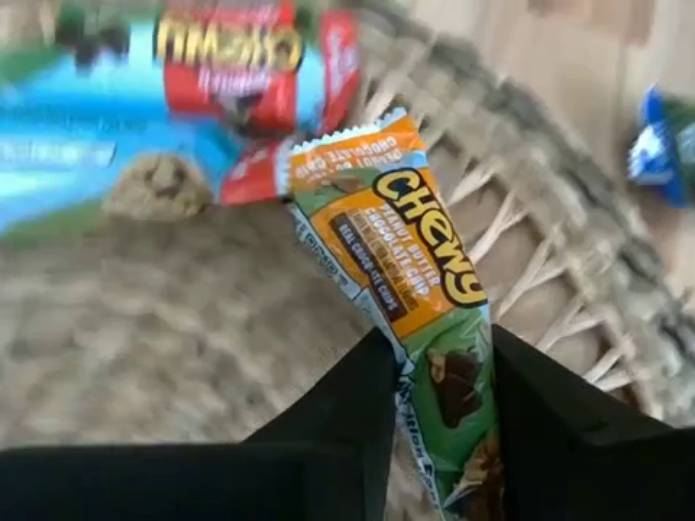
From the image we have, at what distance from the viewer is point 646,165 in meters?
0.129

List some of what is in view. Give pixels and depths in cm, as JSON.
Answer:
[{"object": "red bar", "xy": [246, 52], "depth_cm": 12.0}, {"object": "blue bar", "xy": [51, 159], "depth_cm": 11.1}, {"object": "orange Chewy bar", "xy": [406, 290], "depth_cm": 9.2}]

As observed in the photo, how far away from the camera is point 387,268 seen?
3.67 inches

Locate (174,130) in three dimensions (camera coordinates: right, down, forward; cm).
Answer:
(-4.1, -3.1, 11.8)

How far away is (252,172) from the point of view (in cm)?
11.4

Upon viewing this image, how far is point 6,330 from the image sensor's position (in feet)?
0.391

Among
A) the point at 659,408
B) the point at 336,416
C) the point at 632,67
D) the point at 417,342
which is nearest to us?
the point at 336,416

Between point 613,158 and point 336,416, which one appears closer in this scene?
point 336,416

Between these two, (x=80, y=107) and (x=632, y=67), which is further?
(x=632, y=67)

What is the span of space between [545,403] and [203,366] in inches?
3.27

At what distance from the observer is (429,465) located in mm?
90

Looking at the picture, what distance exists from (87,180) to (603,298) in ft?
0.439

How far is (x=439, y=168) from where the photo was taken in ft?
0.434

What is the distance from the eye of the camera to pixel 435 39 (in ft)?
0.470

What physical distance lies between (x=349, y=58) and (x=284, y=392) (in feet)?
0.289

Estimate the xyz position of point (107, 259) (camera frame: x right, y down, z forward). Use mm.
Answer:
(-60, 0, 124)

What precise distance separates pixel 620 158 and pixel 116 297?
147mm

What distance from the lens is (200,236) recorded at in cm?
12.6
